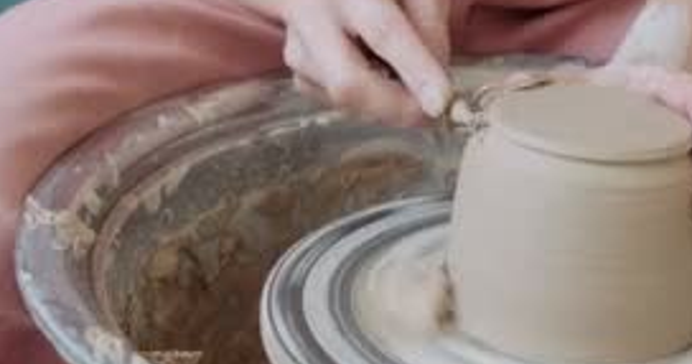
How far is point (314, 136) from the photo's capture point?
1.02 m

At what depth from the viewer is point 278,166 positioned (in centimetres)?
102

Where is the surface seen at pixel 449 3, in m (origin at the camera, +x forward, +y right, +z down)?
(0.98, 0.07, -0.11)

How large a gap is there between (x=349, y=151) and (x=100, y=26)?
187 mm

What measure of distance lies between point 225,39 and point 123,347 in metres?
0.38

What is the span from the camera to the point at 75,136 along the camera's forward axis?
0.92 metres

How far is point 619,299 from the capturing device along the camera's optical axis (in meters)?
0.78

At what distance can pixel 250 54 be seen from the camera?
103cm

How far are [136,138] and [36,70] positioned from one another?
0.07 metres

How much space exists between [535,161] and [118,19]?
1.14ft

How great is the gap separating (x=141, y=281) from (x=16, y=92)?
13 cm

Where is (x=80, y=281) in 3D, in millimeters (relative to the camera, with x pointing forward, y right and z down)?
(785, -133, 50)

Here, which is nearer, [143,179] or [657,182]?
[657,182]

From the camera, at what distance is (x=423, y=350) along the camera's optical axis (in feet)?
2.65

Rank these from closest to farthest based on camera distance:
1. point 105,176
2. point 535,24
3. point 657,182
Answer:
point 657,182, point 105,176, point 535,24

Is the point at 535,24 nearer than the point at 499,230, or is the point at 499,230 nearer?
the point at 499,230

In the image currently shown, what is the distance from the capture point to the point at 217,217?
39.0 inches

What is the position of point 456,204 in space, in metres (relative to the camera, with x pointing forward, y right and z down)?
(0.82, 0.06, 0.01)

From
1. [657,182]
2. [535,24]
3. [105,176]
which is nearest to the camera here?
[657,182]

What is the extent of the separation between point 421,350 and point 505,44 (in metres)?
0.36

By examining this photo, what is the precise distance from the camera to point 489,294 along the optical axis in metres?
0.80

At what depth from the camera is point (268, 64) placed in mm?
1038

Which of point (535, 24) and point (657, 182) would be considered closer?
point (657, 182)
